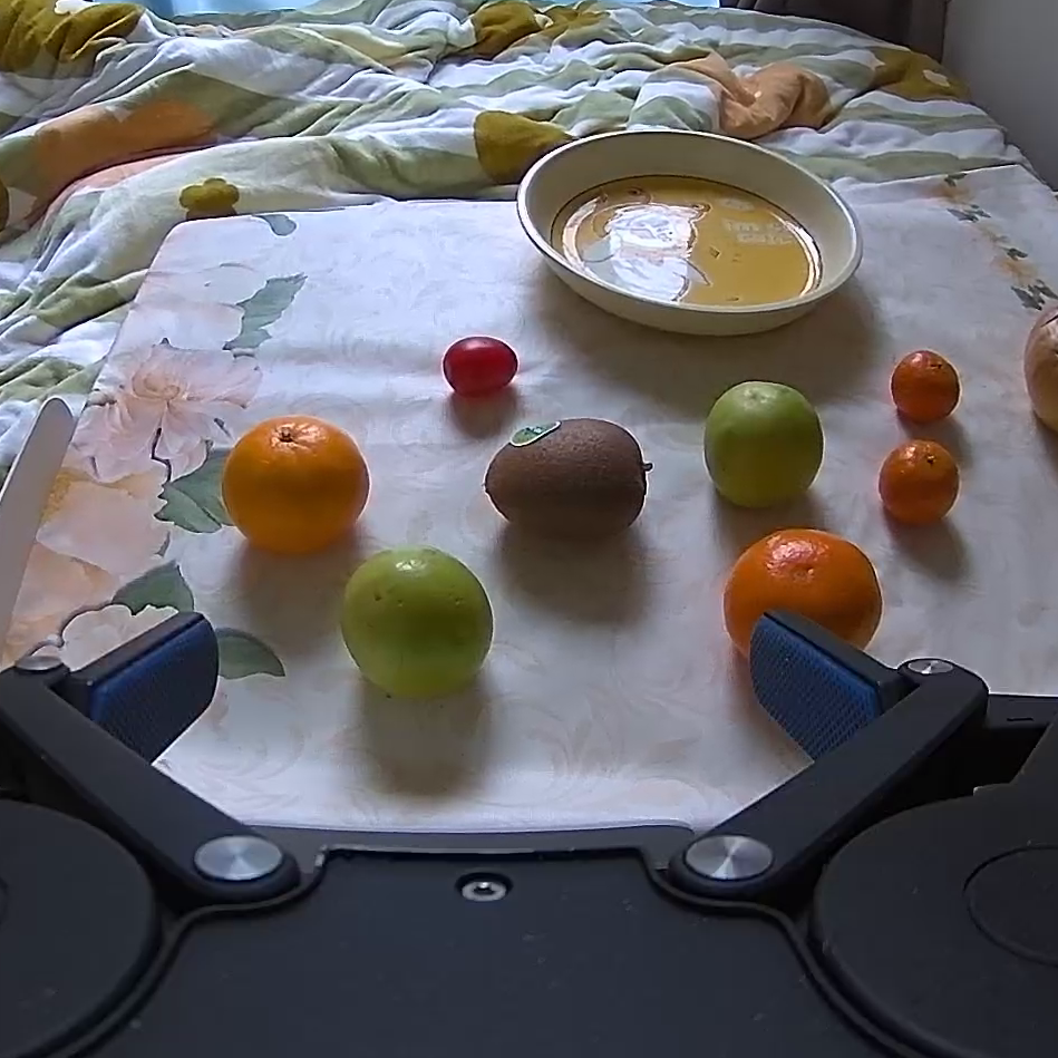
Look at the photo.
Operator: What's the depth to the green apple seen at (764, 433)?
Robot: 317 millimetres
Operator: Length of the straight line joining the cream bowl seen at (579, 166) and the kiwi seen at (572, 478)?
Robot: 262 millimetres
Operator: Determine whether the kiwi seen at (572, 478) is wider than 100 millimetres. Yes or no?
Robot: no
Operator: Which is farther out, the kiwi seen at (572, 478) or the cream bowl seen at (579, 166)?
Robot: the cream bowl
